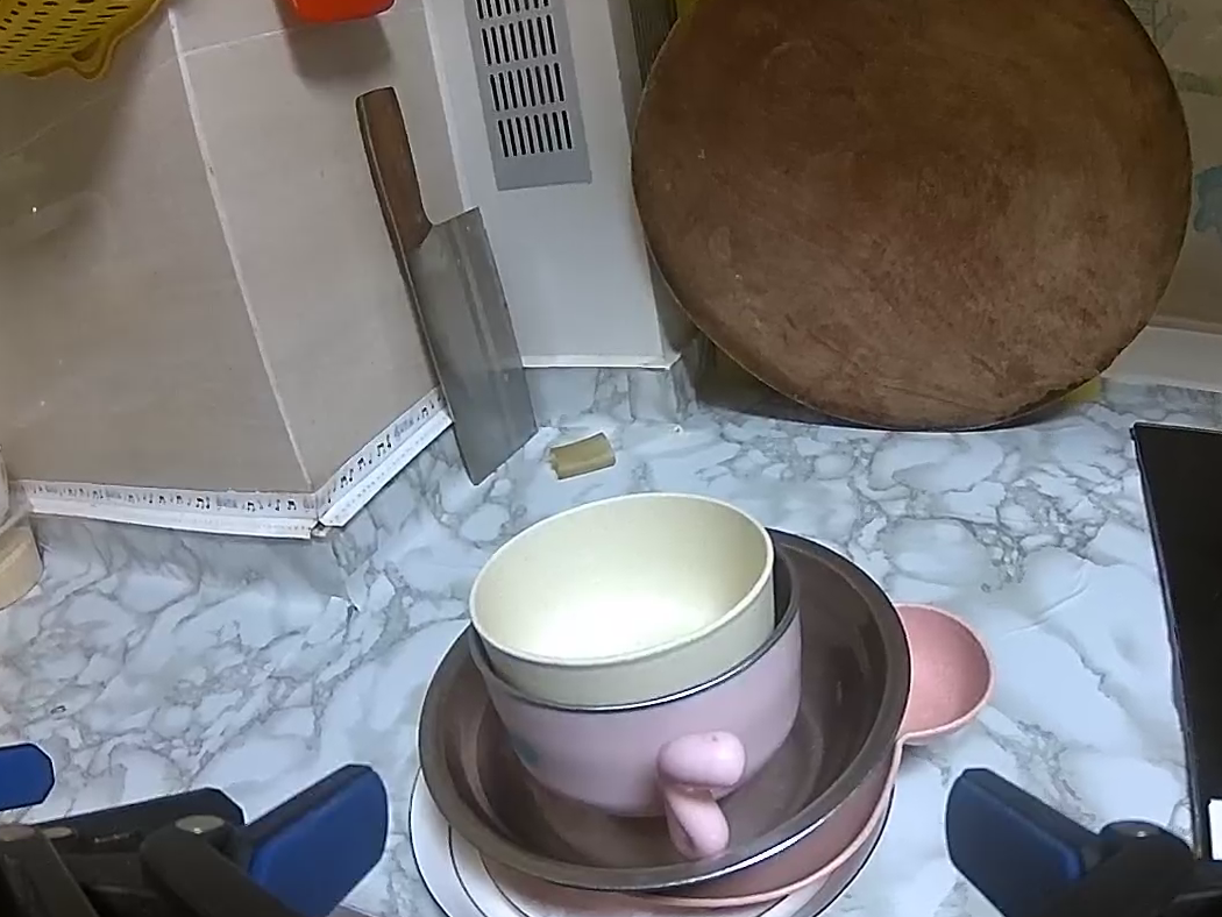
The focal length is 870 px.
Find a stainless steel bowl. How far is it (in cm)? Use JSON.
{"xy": [826, 733], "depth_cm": 33.2}
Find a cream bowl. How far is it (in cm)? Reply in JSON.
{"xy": [632, 596], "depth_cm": 36.9}
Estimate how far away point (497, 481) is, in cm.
66.1
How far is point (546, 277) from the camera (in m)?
0.65
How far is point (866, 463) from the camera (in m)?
0.61
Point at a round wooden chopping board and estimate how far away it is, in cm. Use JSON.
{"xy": [917, 161], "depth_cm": 50.8}
